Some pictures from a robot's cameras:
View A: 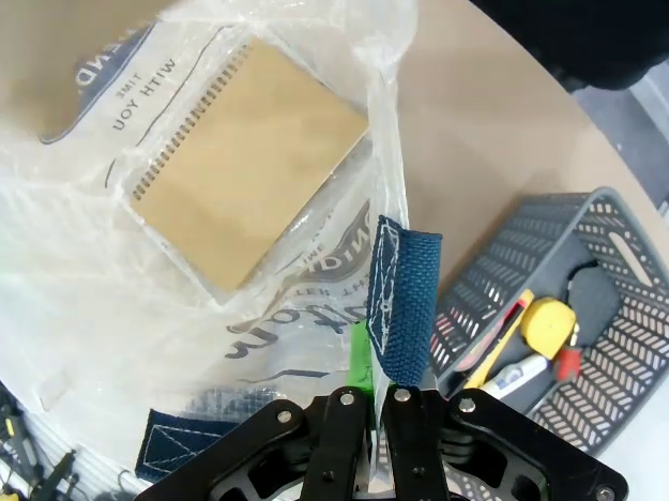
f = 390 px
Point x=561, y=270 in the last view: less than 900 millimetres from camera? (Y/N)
Y
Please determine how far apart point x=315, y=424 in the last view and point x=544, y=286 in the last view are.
390 millimetres
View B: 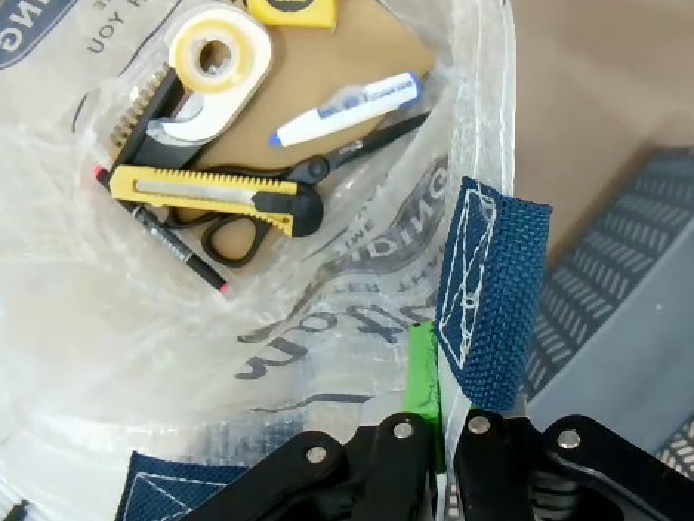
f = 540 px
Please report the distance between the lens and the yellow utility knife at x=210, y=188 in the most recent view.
323 millimetres
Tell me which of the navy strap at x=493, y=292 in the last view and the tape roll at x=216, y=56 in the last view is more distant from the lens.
the tape roll
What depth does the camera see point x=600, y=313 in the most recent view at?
284 millimetres
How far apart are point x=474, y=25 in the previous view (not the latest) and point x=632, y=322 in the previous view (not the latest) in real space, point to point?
396 millimetres
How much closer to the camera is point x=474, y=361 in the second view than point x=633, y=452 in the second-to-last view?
347 millimetres
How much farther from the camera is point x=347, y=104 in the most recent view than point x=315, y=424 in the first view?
236 millimetres
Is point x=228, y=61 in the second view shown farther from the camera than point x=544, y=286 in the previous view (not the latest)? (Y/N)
N
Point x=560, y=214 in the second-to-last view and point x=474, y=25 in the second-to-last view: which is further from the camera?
point x=474, y=25 in the second-to-last view
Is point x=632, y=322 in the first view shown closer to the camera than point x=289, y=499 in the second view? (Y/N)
N
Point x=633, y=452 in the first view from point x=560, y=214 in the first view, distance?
525 millimetres
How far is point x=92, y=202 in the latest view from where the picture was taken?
349 millimetres
